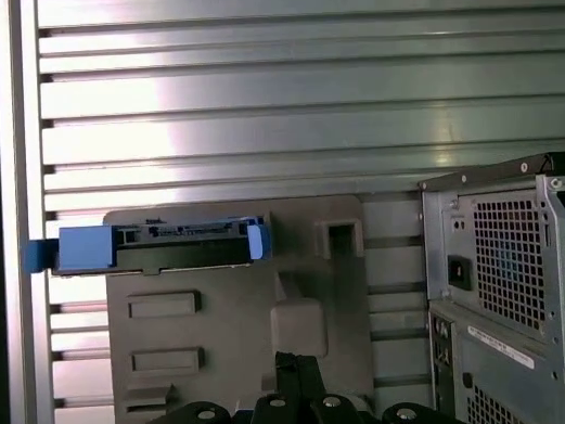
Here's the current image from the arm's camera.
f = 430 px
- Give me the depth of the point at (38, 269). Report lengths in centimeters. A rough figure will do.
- about 20 cm
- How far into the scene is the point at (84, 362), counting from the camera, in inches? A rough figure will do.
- about 14 in
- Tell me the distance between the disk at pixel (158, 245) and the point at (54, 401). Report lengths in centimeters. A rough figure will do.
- about 25 cm
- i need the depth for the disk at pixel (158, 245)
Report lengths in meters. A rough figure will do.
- about 0.21 m
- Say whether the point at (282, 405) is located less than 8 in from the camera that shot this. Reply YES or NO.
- YES
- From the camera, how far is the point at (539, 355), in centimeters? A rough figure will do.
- about 22 cm
